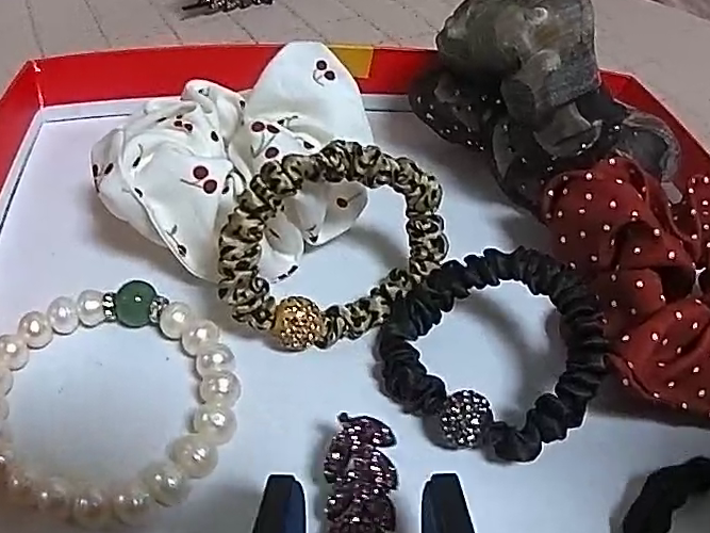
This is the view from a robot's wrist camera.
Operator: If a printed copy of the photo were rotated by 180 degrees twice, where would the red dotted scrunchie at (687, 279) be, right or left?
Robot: right
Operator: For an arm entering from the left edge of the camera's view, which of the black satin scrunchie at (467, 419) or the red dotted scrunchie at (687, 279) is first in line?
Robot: the black satin scrunchie
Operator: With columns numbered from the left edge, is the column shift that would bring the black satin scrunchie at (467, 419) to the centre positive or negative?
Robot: negative
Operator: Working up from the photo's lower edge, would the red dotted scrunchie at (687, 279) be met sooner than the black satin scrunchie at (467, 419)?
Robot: no
